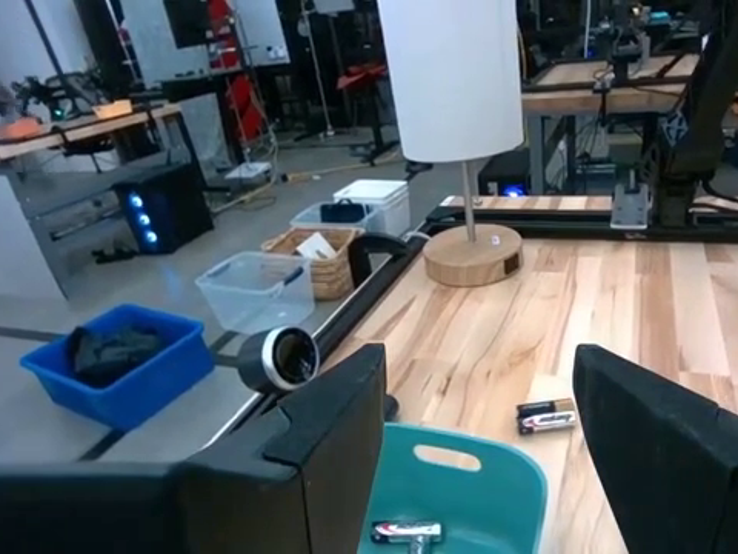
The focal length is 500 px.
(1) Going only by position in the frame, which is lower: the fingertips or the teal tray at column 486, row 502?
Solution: the teal tray at column 486, row 502
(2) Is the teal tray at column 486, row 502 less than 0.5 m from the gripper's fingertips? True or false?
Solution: true
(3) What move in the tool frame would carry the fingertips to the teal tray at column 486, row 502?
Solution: right by 0.021 m, then down by 0.192 m, then forward by 0.162 m
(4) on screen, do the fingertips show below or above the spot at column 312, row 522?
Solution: above
